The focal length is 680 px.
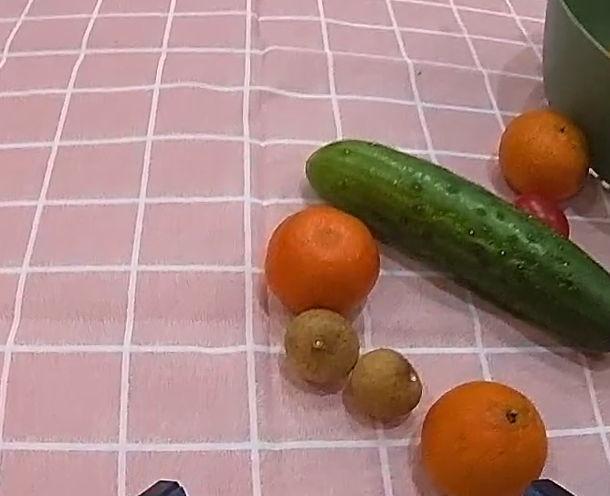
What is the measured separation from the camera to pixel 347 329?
0.245m

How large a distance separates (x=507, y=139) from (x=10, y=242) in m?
0.236

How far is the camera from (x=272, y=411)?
0.244m

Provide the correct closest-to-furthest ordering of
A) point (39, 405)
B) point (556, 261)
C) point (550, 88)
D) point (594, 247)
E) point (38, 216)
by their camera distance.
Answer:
point (39, 405) < point (556, 261) < point (38, 216) < point (594, 247) < point (550, 88)

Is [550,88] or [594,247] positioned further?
[550,88]

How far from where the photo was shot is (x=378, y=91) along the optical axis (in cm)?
37.0

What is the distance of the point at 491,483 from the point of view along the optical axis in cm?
21.0

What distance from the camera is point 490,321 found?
0.282 metres

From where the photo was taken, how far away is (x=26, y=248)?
278 millimetres

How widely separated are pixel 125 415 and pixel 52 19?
26.8cm

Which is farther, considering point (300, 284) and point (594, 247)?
point (594, 247)

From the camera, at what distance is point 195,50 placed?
0.376 metres

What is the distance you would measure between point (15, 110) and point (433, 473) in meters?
0.271

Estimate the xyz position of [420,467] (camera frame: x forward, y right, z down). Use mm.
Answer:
(236, 42, 79)

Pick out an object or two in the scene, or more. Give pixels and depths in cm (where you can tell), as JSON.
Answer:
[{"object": "orange", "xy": [483, 445], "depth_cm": 21.0}, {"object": "cucumber", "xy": [474, 244], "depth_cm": 26.9}, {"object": "cherry tomato", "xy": [544, 212]}]

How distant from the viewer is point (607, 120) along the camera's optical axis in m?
0.304

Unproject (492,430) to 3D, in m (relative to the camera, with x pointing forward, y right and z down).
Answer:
(0.211, 0.061, 0.059)

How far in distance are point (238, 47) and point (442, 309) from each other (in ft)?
0.645
